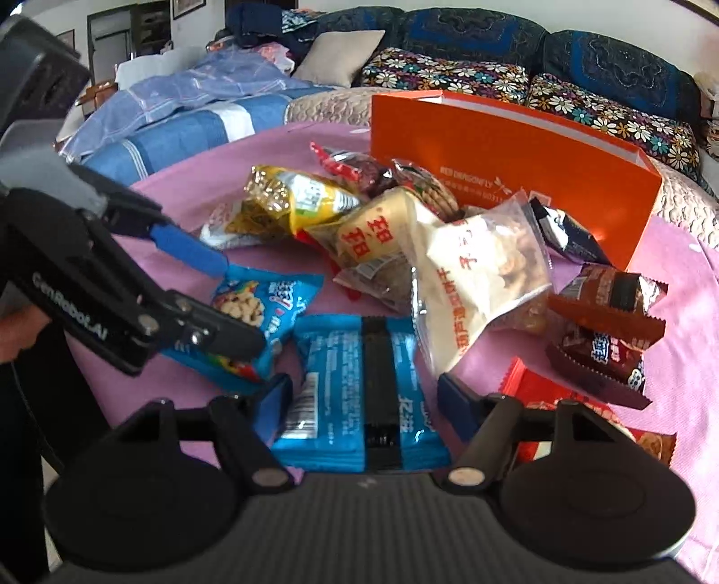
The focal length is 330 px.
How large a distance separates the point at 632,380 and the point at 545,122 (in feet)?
1.114

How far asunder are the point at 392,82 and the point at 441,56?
343 millimetres

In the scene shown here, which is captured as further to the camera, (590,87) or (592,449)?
(590,87)

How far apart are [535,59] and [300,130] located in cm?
119.4

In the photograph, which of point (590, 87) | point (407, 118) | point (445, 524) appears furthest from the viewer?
point (590, 87)

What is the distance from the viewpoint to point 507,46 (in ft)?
3.511

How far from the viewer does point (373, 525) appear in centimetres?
4.5

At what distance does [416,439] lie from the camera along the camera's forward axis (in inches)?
4.36

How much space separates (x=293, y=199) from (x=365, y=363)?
0.396 ft

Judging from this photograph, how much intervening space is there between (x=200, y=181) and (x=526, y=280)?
41.7 centimetres

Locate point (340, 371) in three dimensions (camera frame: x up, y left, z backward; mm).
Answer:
(-28, 12, -129)

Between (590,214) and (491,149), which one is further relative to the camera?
(491,149)

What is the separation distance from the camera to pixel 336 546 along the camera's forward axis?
40 mm

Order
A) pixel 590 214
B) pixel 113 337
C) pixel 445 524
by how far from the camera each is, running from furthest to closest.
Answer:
pixel 590 214
pixel 113 337
pixel 445 524

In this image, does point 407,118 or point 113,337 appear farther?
point 407,118

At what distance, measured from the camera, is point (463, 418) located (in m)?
0.105

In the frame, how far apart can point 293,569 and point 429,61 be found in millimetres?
1594

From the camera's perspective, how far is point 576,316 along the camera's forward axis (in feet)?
0.507

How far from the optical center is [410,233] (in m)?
0.161

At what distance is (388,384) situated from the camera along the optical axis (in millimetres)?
123

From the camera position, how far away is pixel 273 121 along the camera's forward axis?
1015 millimetres

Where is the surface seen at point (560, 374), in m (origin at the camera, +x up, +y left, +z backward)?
(-0.042, -0.108, -0.166)

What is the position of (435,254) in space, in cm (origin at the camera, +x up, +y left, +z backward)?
(2.1, -3.0, -15.4)
